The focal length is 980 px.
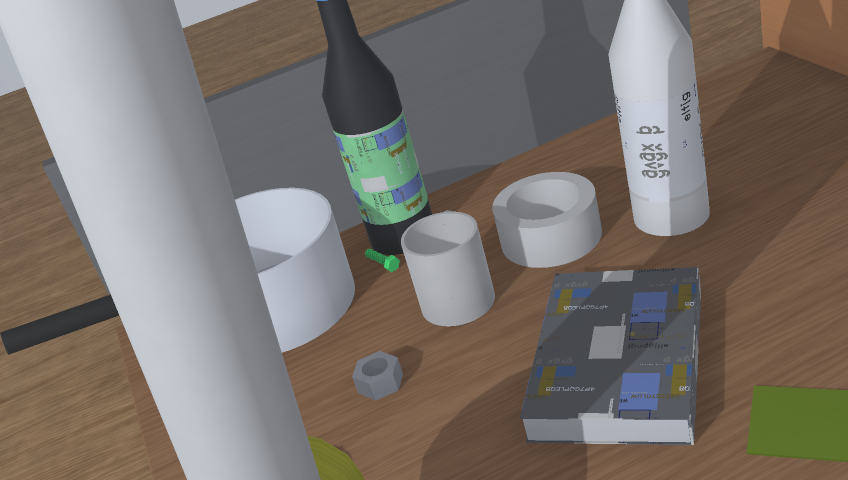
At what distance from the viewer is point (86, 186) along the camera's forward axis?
42.5 cm

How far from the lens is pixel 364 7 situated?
4.68 meters

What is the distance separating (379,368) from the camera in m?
0.90

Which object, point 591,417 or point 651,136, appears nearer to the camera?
point 591,417

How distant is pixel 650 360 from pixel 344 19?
0.44m

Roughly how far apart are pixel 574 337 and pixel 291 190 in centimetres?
37.0

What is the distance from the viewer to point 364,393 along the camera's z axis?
881 mm

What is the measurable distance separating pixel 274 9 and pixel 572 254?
4.30 meters

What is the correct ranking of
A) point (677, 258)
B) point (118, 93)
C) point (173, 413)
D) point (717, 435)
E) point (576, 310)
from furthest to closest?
point (677, 258)
point (576, 310)
point (717, 435)
point (173, 413)
point (118, 93)

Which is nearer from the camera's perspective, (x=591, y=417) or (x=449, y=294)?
(x=591, y=417)

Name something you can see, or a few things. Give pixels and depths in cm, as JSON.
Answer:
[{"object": "book", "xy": [617, 359], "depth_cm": 80.1}, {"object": "bolt", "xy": [383, 259], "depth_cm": 104.5}]

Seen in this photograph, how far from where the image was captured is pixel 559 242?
964 mm

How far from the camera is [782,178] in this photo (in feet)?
3.31

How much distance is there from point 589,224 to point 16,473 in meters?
1.90

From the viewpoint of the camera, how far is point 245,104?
1241 mm

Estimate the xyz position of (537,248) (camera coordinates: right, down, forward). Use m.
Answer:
(0.112, 0.008, 0.970)

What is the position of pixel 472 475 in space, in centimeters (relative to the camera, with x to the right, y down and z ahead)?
(3.8, 18.6, 77.1)

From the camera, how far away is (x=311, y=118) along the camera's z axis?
1283mm
